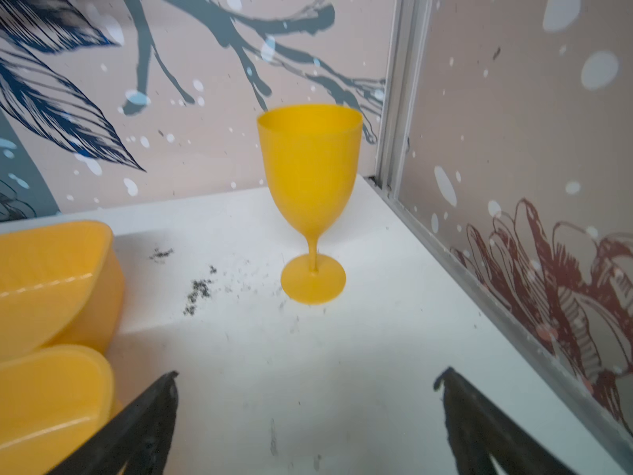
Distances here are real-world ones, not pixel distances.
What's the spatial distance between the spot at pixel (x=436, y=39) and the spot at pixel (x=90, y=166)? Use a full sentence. As the crow flies, the spot at pixel (x=436, y=39) to the spot at pixel (x=90, y=166) is 0.537 metres.
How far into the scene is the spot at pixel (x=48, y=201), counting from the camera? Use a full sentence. The estimated depth of the spot at pixel (x=48, y=201) from the camera is 0.416 metres.
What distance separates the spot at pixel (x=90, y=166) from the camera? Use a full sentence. The distance between the lens and the spot at pixel (x=90, y=166) is 0.409 metres.
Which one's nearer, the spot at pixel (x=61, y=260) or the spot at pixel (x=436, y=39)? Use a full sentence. Measured from the camera, the closer of the spot at pixel (x=61, y=260) and the spot at pixel (x=436, y=39) is the spot at pixel (x=61, y=260).
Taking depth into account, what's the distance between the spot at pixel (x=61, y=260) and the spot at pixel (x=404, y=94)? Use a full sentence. The distance from the spot at pixel (x=61, y=260) to the spot at pixel (x=404, y=94) is 0.506 metres.
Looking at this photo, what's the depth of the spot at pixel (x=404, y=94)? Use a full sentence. From the lens, the spot at pixel (x=404, y=94) is about 0.433 metres away.
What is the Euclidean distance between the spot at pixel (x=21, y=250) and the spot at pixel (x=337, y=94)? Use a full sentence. As the crow flies, the spot at pixel (x=21, y=250) to the spot at pixel (x=337, y=94) is 0.448 metres.
